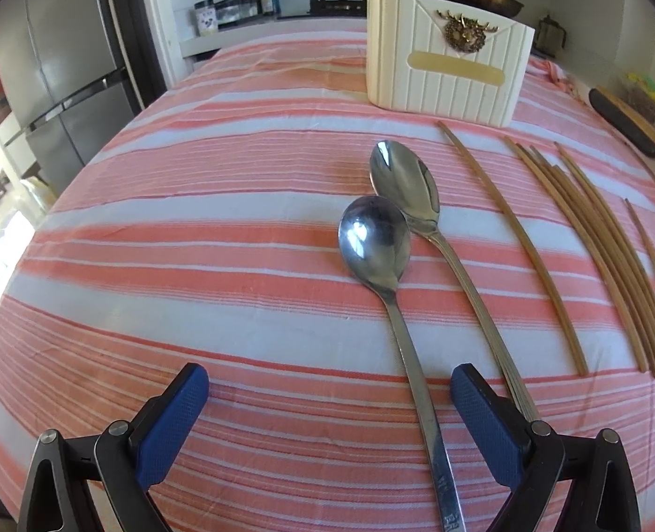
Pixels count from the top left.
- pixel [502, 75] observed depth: 0.19 metres
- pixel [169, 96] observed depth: 0.36 metres
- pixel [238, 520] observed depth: 0.07 metres
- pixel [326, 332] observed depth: 0.12 metres
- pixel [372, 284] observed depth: 0.13 metres
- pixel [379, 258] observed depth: 0.13 metres
